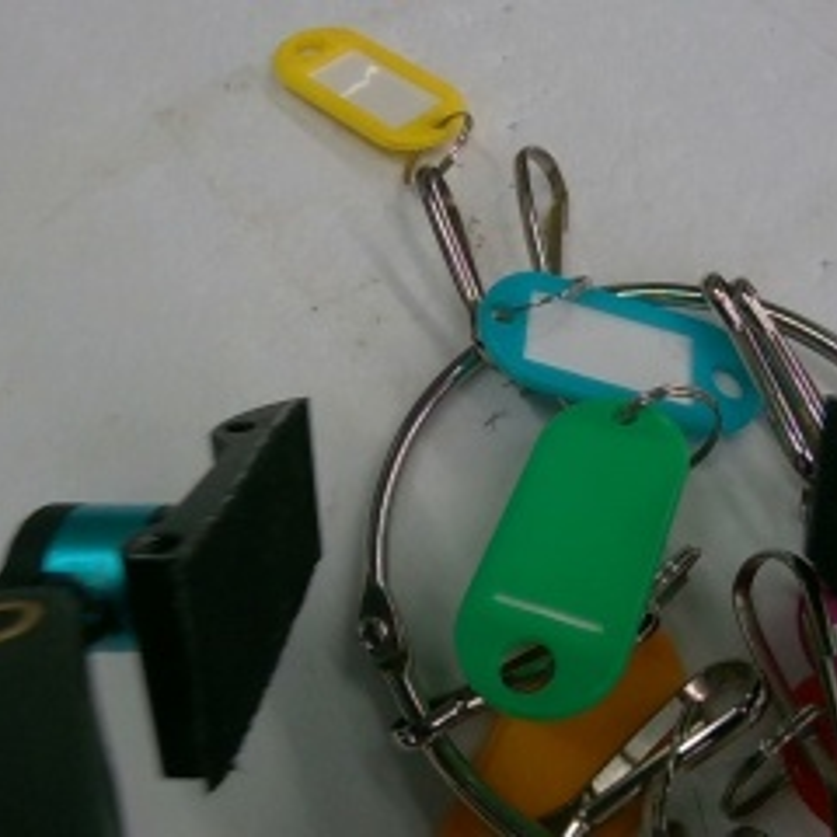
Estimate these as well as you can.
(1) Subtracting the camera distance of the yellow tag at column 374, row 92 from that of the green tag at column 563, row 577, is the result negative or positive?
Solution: negative
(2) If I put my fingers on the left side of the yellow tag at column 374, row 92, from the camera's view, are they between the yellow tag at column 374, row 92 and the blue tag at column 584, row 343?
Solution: no
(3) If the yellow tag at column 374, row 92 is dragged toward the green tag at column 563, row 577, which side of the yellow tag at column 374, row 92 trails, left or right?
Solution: left
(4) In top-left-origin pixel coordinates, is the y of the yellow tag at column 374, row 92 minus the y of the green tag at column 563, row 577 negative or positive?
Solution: negative
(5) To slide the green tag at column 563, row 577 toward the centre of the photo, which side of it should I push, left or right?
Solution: right
